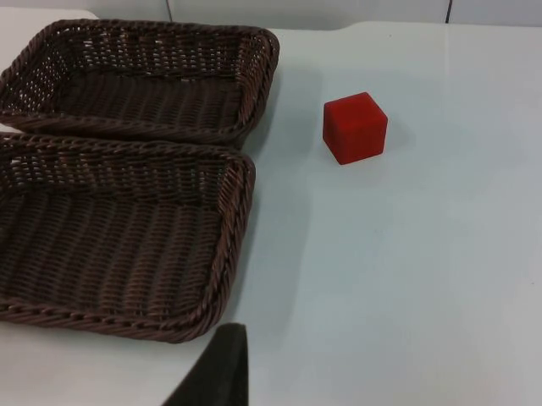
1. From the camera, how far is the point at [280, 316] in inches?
16.9 inches
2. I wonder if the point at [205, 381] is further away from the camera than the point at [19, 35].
nope
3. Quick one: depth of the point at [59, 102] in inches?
24.2 inches
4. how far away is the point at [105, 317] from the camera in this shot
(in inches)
14.7 inches
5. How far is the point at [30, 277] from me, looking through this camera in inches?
17.9 inches
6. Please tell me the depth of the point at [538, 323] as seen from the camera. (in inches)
16.2 inches
